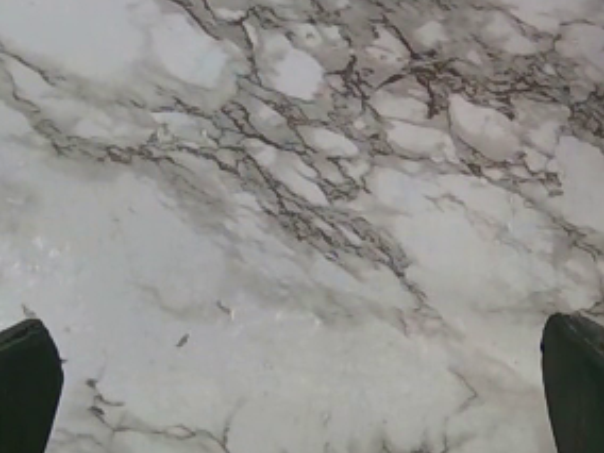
Operator: How much more remote from the camera is the surface at (551,86) than the surface at (69,145)?
Robot: The depth of the surface at (551,86) exceeds that of the surface at (69,145) by 0.080 m.
Operator: How much more remote from the camera is the surface at (519,328) than the surface at (90,190)?
Robot: The depth of the surface at (519,328) exceeds that of the surface at (90,190) by 0.055 m.
Operator: How much more remote from the camera is the surface at (426,232) than the surface at (13,24)?
Robot: The depth of the surface at (426,232) exceeds that of the surface at (13,24) by 0.047 m.
